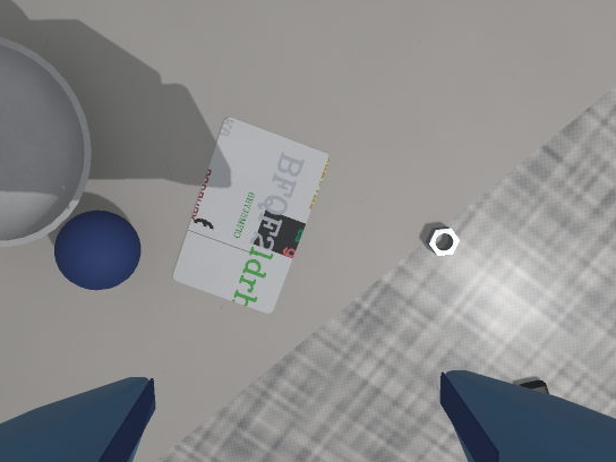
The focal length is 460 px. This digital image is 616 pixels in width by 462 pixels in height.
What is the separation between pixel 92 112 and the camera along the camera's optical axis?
21.7 centimetres

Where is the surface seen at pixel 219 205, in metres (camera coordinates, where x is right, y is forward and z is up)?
(-0.044, 0.224, 0.012)

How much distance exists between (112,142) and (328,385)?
16.5 centimetres

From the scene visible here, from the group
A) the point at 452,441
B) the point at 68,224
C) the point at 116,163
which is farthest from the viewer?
the point at 452,441

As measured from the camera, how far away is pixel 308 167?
0.729ft

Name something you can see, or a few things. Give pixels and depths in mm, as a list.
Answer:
- nut [448, 247]: 226 mm
- bowl [3, 143]: 215 mm
- ball [97, 249]: 192 mm
- card [250, 215]: 225 mm

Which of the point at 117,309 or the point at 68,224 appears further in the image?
the point at 117,309

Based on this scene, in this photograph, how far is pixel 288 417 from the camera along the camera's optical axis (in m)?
0.24

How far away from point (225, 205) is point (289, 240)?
0.04m

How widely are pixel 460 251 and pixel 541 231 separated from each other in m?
0.04

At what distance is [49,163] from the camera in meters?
0.22

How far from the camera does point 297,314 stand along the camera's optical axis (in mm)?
234

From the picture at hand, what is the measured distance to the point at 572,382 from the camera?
24.3cm

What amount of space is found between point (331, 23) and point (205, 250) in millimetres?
123

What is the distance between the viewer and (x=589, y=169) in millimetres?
226

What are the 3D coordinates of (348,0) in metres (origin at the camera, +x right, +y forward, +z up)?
(0.018, 0.212, 0.105)

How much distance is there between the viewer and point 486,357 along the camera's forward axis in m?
0.24
